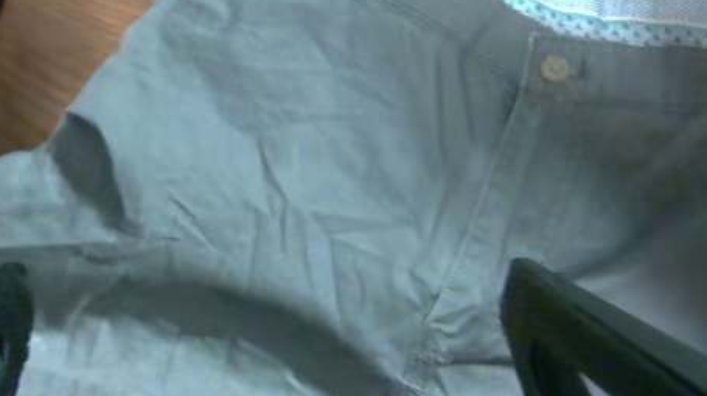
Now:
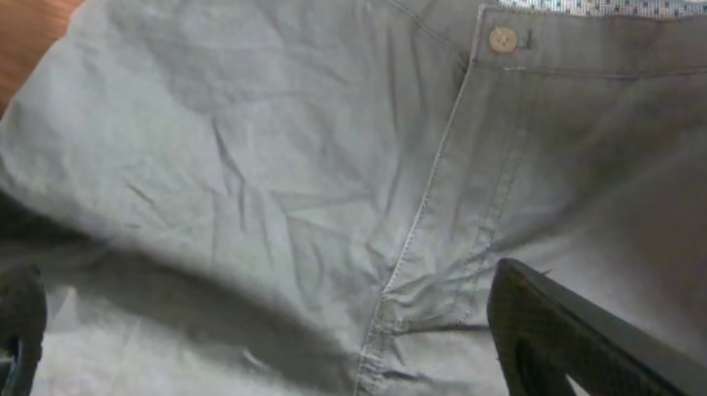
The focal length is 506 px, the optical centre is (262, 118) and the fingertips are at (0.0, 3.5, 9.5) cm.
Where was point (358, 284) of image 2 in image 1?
[401, 310]
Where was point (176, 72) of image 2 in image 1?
[224, 91]
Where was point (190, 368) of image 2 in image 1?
[234, 392]
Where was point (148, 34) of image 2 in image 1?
[197, 53]
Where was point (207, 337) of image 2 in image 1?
[248, 362]
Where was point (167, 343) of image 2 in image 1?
[209, 370]
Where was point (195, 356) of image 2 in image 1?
[238, 383]
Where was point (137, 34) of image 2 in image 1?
[187, 53]
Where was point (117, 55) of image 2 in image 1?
[167, 72]
